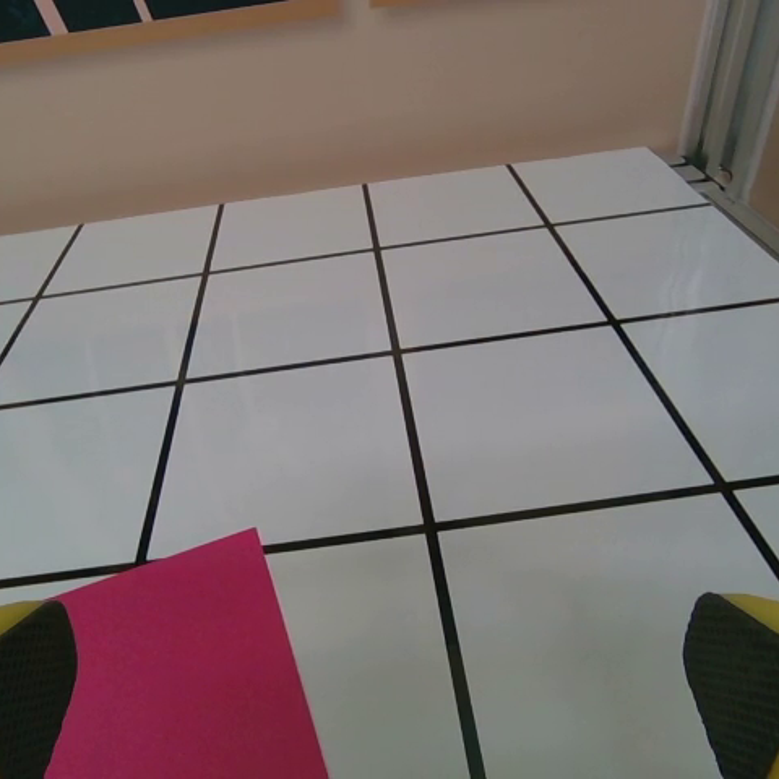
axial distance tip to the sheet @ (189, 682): 6.1 cm
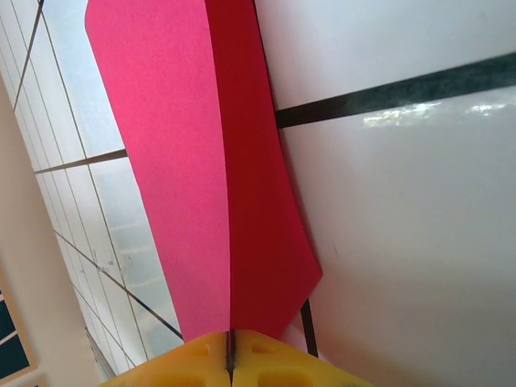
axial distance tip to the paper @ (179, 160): 4.5 cm
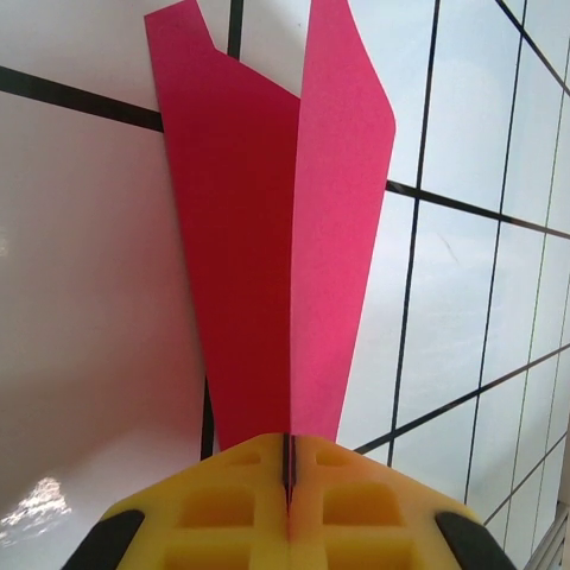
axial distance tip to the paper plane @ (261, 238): 4.0 cm
